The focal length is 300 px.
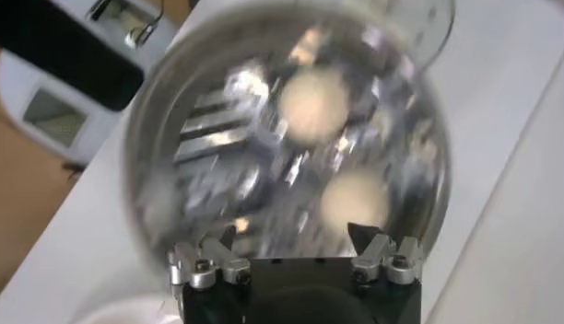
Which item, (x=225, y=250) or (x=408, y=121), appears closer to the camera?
(x=225, y=250)

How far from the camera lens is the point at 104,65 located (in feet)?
2.850

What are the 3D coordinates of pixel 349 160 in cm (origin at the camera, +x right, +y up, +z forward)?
(7.6, 0.1, 34.1)

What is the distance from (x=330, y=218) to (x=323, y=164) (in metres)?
0.060

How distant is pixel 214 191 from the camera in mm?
331

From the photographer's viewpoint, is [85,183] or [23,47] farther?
[23,47]

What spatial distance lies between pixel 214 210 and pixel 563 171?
63.1 centimetres

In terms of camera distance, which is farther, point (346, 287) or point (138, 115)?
point (138, 115)

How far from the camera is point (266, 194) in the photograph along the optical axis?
1.098 feet

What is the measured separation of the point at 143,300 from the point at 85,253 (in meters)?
0.116

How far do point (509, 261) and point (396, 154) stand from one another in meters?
0.387

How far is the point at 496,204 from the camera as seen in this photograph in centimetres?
52.8

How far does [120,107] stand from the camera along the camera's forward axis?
0.980 m

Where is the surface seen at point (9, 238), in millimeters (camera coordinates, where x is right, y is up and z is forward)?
(-1026, -290, 1139)

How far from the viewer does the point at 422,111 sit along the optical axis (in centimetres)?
29.0

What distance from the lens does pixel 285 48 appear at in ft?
1.116

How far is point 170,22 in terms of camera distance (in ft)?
3.314
